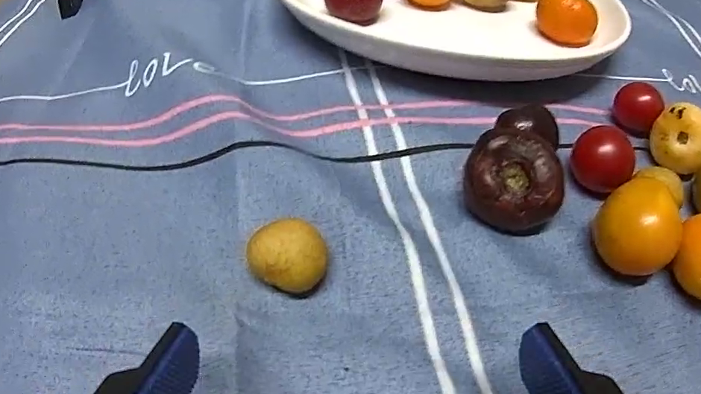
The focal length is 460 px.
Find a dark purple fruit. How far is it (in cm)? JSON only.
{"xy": [513, 191], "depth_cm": 17.0}
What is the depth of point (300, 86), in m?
0.24
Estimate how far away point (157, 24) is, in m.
0.29
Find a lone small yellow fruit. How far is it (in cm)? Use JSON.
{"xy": [285, 254], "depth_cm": 14.9}
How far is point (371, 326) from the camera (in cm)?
15.0
